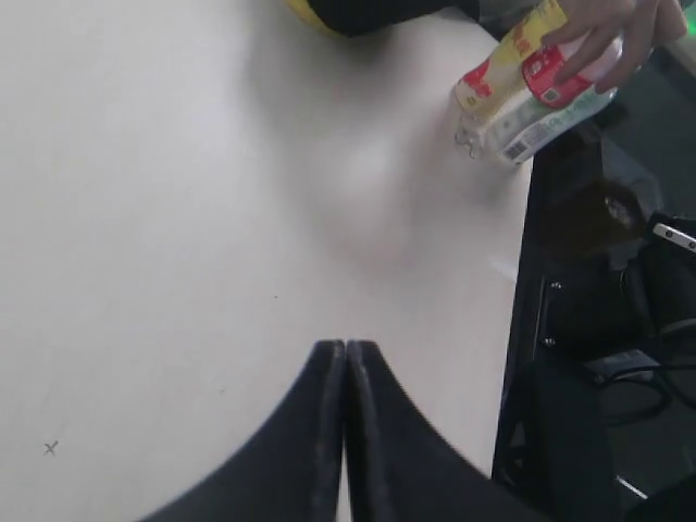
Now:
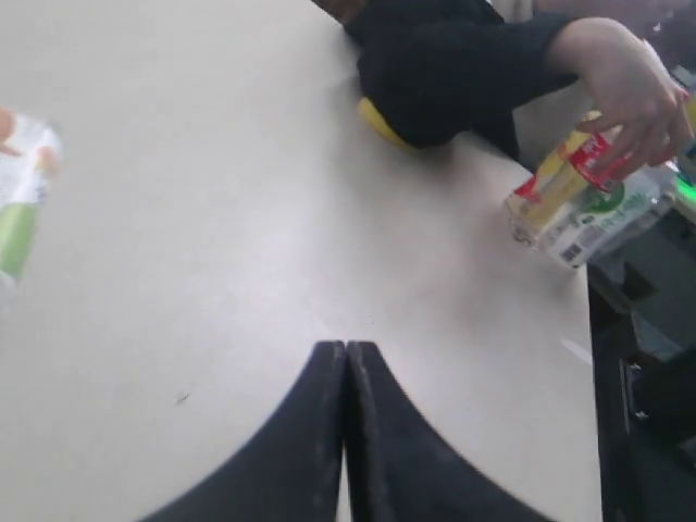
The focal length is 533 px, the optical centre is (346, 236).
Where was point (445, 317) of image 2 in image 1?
[359, 263]
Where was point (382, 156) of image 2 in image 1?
[303, 52]
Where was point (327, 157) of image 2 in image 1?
[231, 69]
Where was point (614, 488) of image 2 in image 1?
[513, 413]
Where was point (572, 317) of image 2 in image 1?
[505, 226]
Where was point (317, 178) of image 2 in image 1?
[215, 107]
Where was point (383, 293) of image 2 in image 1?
[289, 250]
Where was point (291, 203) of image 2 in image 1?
[181, 152]
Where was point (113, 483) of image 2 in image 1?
out of view
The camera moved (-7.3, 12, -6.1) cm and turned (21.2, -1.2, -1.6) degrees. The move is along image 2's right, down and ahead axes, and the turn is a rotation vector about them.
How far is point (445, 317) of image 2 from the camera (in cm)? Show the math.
Match in image 1: (359, 263)
Lens distortion: small
Corrected for the turn = (359, 263) rotated by (-21.2, 1.2, 1.6) degrees = (368, 475)
Disparity in y = 475 - 317 = 158 px
Pixels from centre = 475 - 236 = 239 px
Depth = (focal length · move down - pixels from centre · move ahead) / disparity = (533 · 12 - 239 · (-6.1)) / 158 = (6396 - (-1457.9)) / 158 = 7853.9 / 158 = 49.7 cm
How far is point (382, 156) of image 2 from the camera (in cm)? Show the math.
Match in image 1: (303, 52)
Lens distortion: small
Corrected for the turn = (303, 52) rotated by (-21.2, 1.2, 1.6) degrees = (319, 255)
Disparity in y = 255 - 156 = 99 px
Pixels from centre = 255 - 236 = 19 px
Depth = (focal length · move down - pixels from centre · move ahead) / disparity = (533 · 12 - 19 · (-6.1)) / 99 = (6396 - (-115.9)) / 99 = 6511.9 / 99 = 65.8 cm
